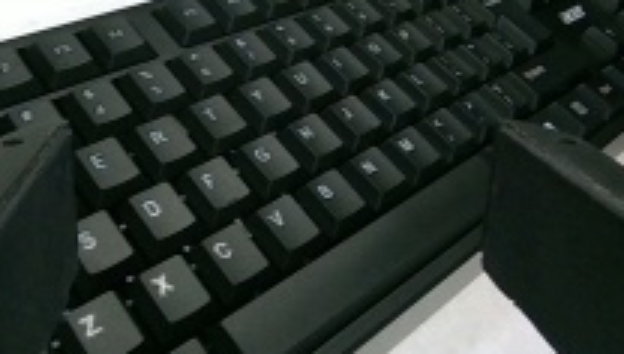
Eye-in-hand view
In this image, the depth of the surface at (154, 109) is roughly 18.4 cm.
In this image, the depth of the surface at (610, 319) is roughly 8.1 cm.
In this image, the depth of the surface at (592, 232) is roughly 8.3 cm.
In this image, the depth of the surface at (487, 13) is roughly 27.9 cm.
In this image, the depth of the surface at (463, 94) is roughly 24.7 cm.
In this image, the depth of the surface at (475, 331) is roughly 20.3 cm.
